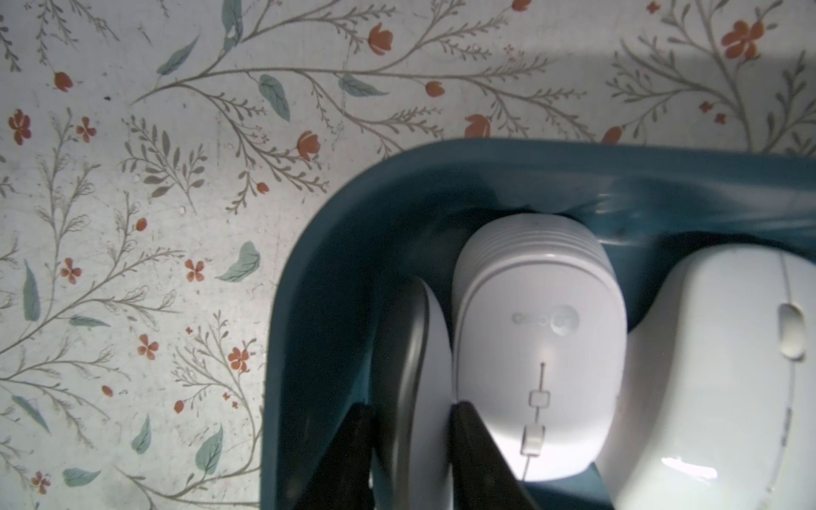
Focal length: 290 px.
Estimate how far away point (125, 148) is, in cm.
15.0
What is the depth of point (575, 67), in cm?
11.3
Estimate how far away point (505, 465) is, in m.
0.067
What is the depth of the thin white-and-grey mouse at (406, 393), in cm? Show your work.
Real span: about 2.4 cm
Edges: (371, 394), (452, 393)
Apparent span = sqrt((452 - 371)^2 + (394 - 393)^2) = 81 px
Distance from the camera = focal length * real span / apparent span = 290 * 2.4 / 81 = 8.6 cm
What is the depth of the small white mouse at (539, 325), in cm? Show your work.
Real span: about 9.2 cm
Edges: (537, 214), (542, 480)
Apparent span = sqrt((542 - 537)^2 + (480 - 214)^2) = 266 px
Distance from the camera = focal length * real span / apparent span = 290 * 9.2 / 266 = 10.0 cm
